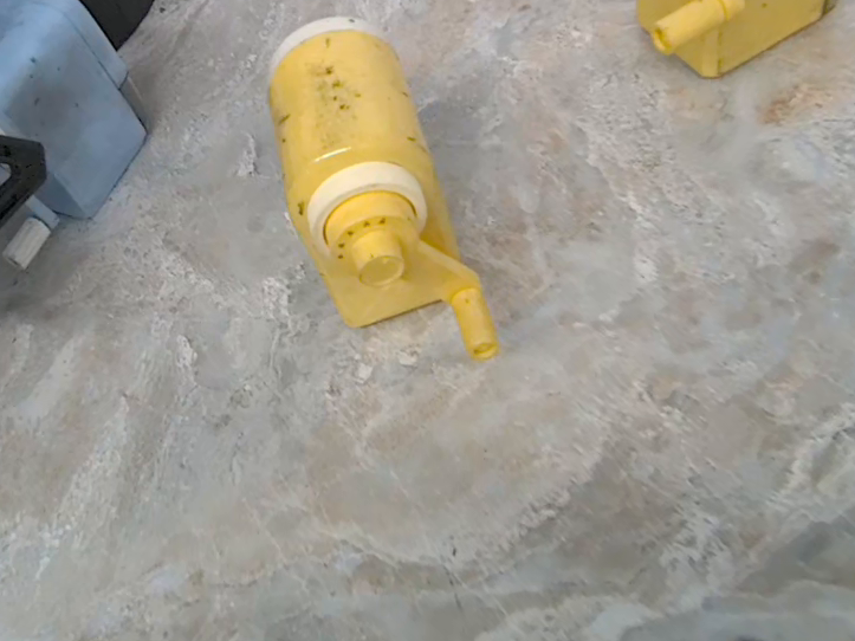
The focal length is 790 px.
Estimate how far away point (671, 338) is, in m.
0.256
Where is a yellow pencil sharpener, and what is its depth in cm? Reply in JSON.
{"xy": [367, 208], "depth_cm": 22.6}
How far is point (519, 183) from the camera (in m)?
0.310
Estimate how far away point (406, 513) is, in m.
0.250
